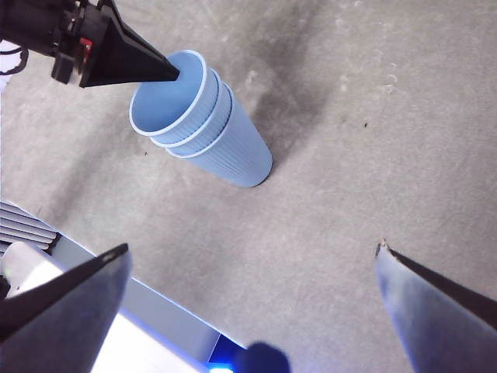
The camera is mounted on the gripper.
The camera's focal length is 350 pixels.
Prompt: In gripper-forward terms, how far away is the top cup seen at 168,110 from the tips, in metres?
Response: 0.21 metres

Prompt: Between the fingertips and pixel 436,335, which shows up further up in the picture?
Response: The fingertips

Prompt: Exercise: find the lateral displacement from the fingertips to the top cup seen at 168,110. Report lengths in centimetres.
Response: Left: 8 centimetres

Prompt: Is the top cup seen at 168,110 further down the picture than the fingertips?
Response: No

